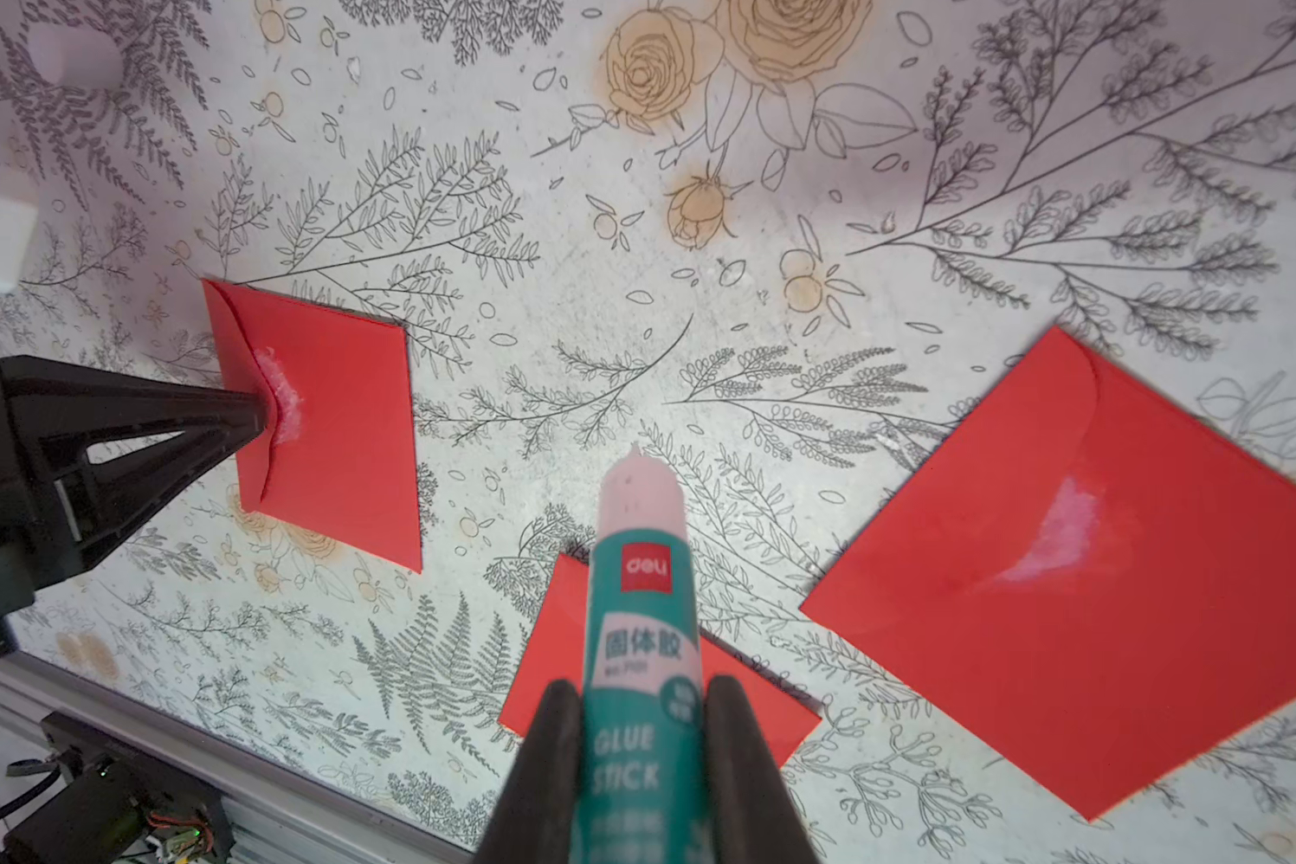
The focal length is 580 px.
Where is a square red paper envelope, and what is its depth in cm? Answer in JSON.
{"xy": [1101, 583], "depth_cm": 16.5}
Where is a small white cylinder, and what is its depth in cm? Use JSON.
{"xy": [74, 54], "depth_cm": 22.6}
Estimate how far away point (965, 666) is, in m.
0.19
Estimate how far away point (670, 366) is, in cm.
19.4
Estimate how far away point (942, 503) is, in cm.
17.4
